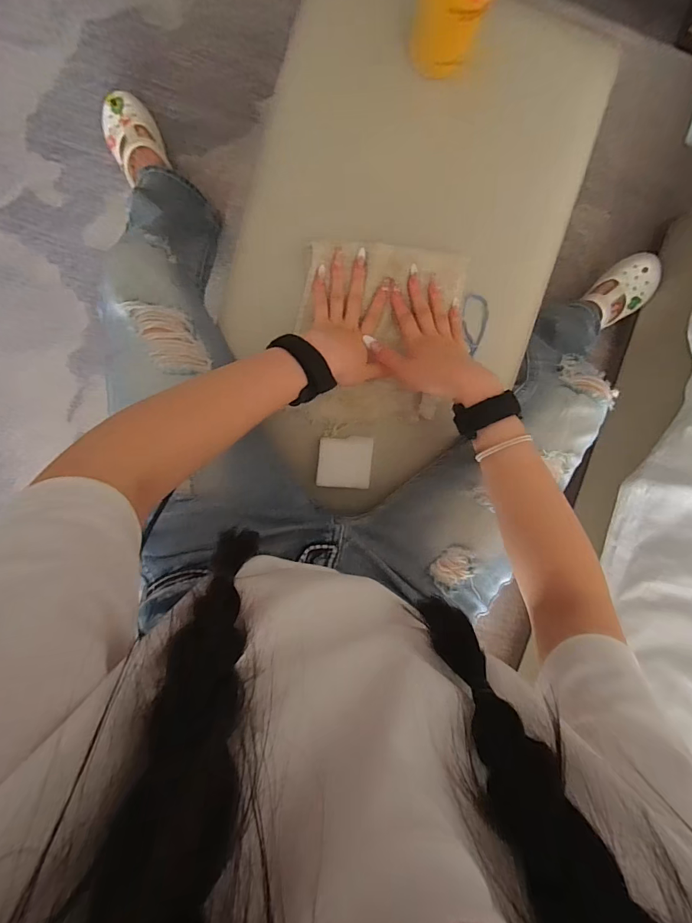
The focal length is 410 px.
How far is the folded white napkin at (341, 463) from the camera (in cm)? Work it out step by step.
Edge pixels: (317, 462), (372, 462)
Physical size ≈ 6.4 cm
Size in pixels = 372 - 317 = 55 px
Depth = focal length · physical size / size in pixels = 410 · 6.4 / 55 = 47.7 cm
